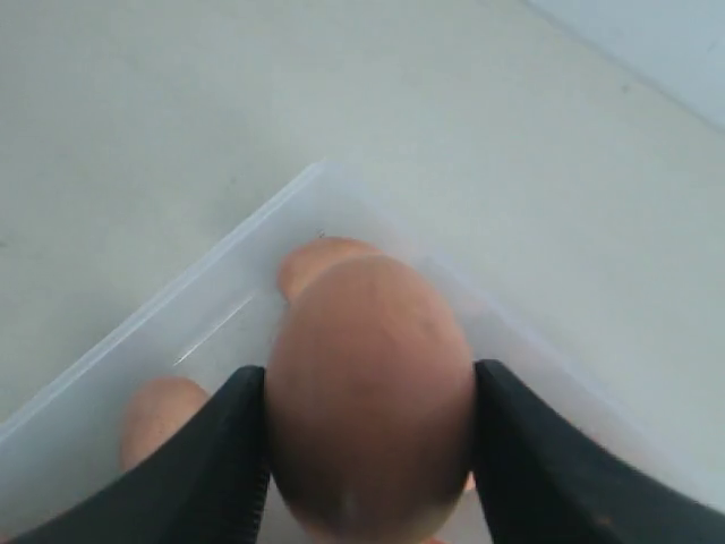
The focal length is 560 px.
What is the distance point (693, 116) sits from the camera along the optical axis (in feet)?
1.142

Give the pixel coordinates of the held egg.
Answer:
[369,374]

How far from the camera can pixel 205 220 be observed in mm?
315

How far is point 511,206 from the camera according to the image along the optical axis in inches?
12.72

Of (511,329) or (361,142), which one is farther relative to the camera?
(361,142)

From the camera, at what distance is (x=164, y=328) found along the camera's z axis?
291 mm

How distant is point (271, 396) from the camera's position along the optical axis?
10.8 cm

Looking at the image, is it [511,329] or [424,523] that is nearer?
[424,523]

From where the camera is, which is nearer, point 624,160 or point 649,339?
point 649,339

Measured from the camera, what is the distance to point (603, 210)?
1.061 ft

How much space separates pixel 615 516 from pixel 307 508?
0.057m

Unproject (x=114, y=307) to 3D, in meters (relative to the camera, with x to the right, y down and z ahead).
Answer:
(-0.129, 0.030, 0.295)

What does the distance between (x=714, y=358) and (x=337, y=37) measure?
0.287 meters

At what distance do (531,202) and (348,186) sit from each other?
4.20 inches

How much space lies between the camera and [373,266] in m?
0.120

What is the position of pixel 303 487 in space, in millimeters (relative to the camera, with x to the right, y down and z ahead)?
(-10, 43, 102)

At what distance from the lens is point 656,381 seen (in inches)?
11.32

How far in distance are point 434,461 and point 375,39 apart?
317 mm
